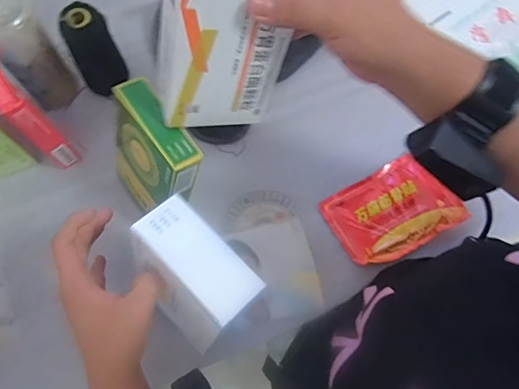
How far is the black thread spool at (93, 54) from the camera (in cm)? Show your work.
Endpoints: (67, 5), (111, 94)
True span ≈ 11.2 cm
Span in the image = √((111 − 67)² + (94 − 5)²) = 99 px
Focal length ≈ 440 px
Distance from the camera = focal length × true span / span in the image = 440 × 11.2 / 99 = 49.8 cm
